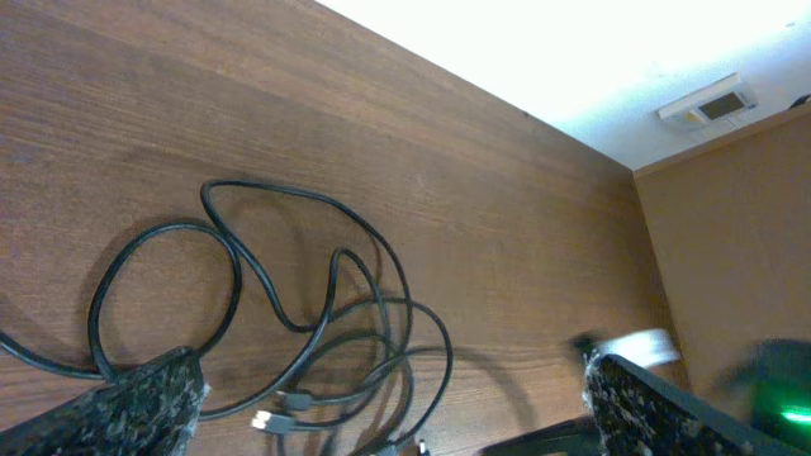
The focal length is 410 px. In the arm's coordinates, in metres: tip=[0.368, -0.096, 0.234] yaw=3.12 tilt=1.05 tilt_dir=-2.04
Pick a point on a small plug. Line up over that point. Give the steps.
Small plug: pixel (274, 423)
Going straight down, the gripper lands at: (179, 399)
Gap right in the image ≈ 0.068 m
Gap up in the image ≈ -0.014 m
Image right, in the arm's axes = (cos(yaw), sin(yaw)) = (cos(3.12), sin(3.12)) = (-1.000, 0.022)
Image up, in the arm's axes = (-sin(yaw), cos(yaw)) = (-0.022, -1.000)
Move = gap right × image right + gap up × image up = 0.068 × (-1.000, 0.022) + (-0.014) × (-0.022, -1.000) = (-0.068, 0.015) m
Target = tip + move = (0.368, -0.096) + (-0.068, 0.015) = (0.300, -0.081) m
Distance to move = √((-0.068)² + 0.015²) = 0.070 m
Lined up before moving (within 0.02 m)? 0.070 ≥ 0.02, so no
